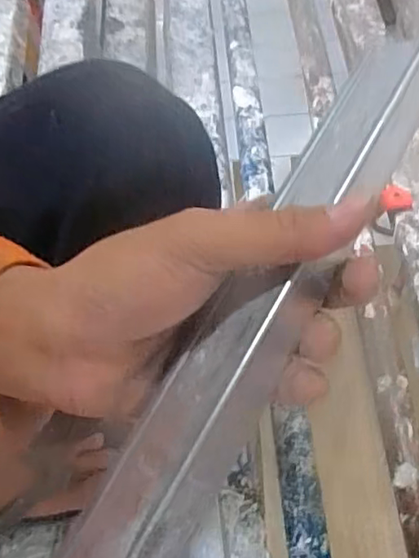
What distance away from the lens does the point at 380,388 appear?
60.1cm

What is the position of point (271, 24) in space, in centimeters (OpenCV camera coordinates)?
(13.3, -53.8, 123.9)

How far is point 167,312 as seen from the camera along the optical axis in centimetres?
20.4

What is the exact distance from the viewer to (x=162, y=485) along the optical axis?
18.6 cm

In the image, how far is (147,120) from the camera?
1.138ft

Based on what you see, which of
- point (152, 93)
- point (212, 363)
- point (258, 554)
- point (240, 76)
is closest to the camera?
point (212, 363)

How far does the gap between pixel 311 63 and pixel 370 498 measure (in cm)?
172.7

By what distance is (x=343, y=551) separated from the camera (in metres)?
2.086

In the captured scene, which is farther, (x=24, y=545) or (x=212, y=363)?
(x=24, y=545)

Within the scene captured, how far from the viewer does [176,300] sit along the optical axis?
0.201 m

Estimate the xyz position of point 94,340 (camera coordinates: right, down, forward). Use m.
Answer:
(-0.041, 0.022, 0.212)

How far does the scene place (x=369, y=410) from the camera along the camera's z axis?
2.178 m

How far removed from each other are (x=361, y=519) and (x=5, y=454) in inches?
73.87

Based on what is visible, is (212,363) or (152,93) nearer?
(212,363)

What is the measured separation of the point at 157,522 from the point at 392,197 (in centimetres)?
59.6

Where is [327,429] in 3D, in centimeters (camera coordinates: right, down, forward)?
(47.8, 61.3, 227.1)

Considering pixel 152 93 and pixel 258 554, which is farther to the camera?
pixel 258 554

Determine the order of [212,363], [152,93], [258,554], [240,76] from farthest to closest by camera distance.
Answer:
1. [240,76]
2. [258,554]
3. [152,93]
4. [212,363]

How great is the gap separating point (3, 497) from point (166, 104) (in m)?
0.399

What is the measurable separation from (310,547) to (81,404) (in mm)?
388

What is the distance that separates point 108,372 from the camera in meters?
0.218

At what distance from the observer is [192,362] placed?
0.693 ft

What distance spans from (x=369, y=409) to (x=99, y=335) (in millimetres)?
2135
